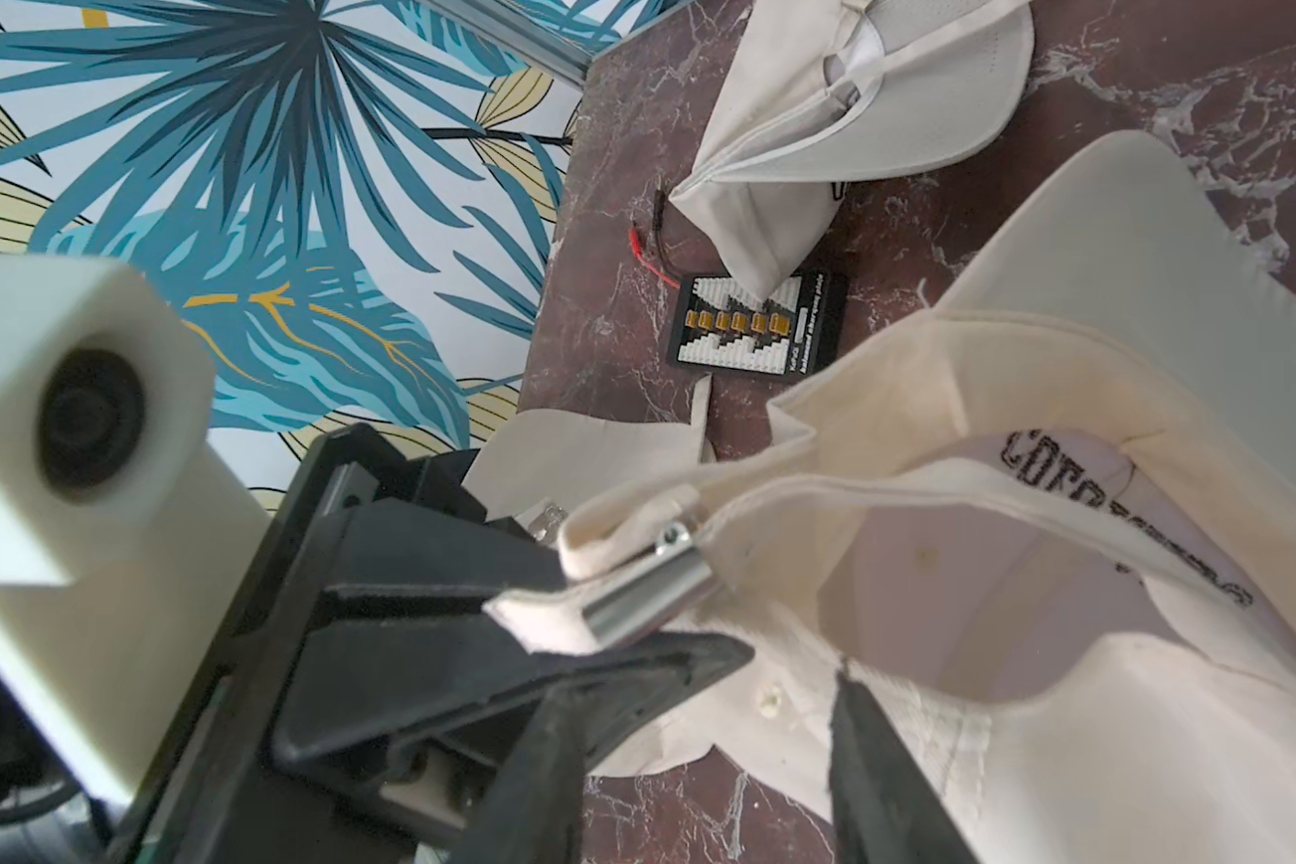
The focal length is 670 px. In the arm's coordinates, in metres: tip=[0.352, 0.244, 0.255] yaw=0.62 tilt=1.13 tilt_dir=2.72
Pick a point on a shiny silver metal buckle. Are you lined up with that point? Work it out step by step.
Shiny silver metal buckle: pixel (651, 578)
Spot straight below the gripper: (1193, 691)
Error right in the image ~ -0.014 m
Error up in the image ~ 0.018 m
Image right, in the arm's axes = (cos(yaw), sin(yaw)) = (cos(0.62), sin(0.62)) = (0.814, 0.581)
Image up, in the arm's axes = (-sin(yaw), cos(yaw)) = (-0.581, 0.814)
Move = error right * image right + error up * image up = -0.014 * (0.814, 0.581) + 0.018 * (-0.581, 0.814) = (-0.022, 0.007) m
New position = tip + move = (0.352, 0.244) + (-0.022, 0.007) = (0.330, 0.251) m
Distance to move = sqrt((-0.022)**2 + 0.007**2) = 0.023 m
Lined up (within 0.02 m)? 0.023 >= 0.02, so no
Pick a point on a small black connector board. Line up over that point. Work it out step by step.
Small black connector board: pixel (755, 331)
Spot straight below the gripper: (1193, 691)
Error right in the image ~ -0.190 m
Error up in the image ~ 0.191 m
Image right, in the arm's axes = (cos(yaw), sin(yaw)) = (cos(0.62), sin(0.62)) = (0.814, 0.581)
Image up, in the arm's axes = (-sin(yaw), cos(yaw)) = (-0.581, 0.814)
Move = error right * image right + error up * image up = -0.190 * (0.814, 0.581) + 0.191 * (-0.581, 0.814) = (-0.266, 0.045) m
New position = tip + move = (0.352, 0.244) + (-0.266, 0.045) = (0.086, 0.289) m
Distance to move = sqrt((-0.266)**2 + 0.045**2) = 0.270 m
Lined up before the move (within 0.02 m)? 0.270 >= 0.02, so no
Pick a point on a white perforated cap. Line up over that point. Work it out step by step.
White perforated cap: pixel (880, 68)
Spot straight below the gripper: (1193, 691)
Error right in the image ~ -0.065 m
Error up in the image ~ 0.295 m
Image right, in the arm's axes = (cos(yaw), sin(yaw)) = (cos(0.62), sin(0.62)) = (0.814, 0.581)
Image up, in the arm's axes = (-sin(yaw), cos(yaw)) = (-0.581, 0.814)
Move = error right * image right + error up * image up = -0.065 * (0.814, 0.581) + 0.295 * (-0.581, 0.814) = (-0.224, 0.202) m
New position = tip + move = (0.352, 0.244) + (-0.224, 0.202) = (0.128, 0.446) m
Distance to move = sqrt((-0.224)**2 + 0.202**2) = 0.302 m
Lined up before the move (within 0.02 m)? 0.302 >= 0.02, so no
